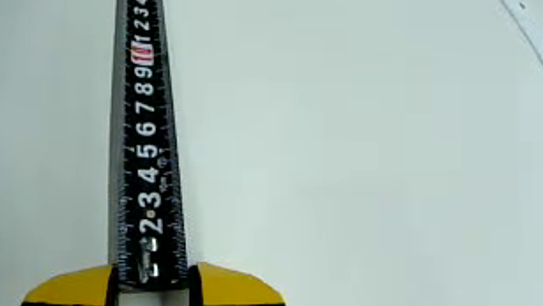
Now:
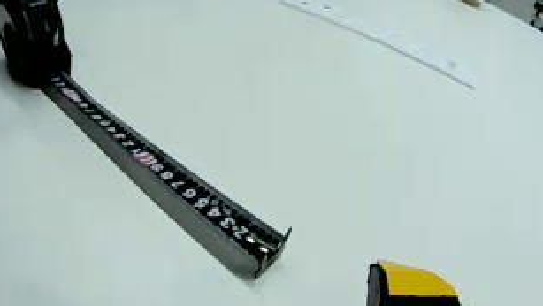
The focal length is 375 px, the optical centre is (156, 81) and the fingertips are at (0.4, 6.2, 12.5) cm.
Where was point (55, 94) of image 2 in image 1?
out of view
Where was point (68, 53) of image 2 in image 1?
out of view
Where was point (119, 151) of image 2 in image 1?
[122, 30]
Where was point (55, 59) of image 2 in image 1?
out of view
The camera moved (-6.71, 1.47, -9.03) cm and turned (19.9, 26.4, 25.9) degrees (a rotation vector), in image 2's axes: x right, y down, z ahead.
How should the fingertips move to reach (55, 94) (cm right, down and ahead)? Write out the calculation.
Same point in image 1: out of view, so can't triangulate
Depth by eye ≈ 30.9 cm
Right of the camera ≈ -8.5 cm
Down from the camera ≈ 1.1 cm
Offset = (right, down, depth) − fingertips = (-8.5, 1.1, 30.9) − (0.4, 6.2, 12.5) = (-8.9, -5.1, 18.4) cm
Between the fingers? no
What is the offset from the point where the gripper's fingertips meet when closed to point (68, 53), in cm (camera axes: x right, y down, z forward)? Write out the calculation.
Same point in image 1: out of view, so can't triangulate
Depth by eye ≈ 33.0 cm
Right of the camera ≈ -7.9 cm
Down from the camera ≈ -2.5 cm
Offset = (right, down, depth) − fingertips = (-7.9, -2.5, 33.0) − (0.4, 6.2, 12.5) = (-8.3, -8.7, 20.5) cm
Between the fingers? no
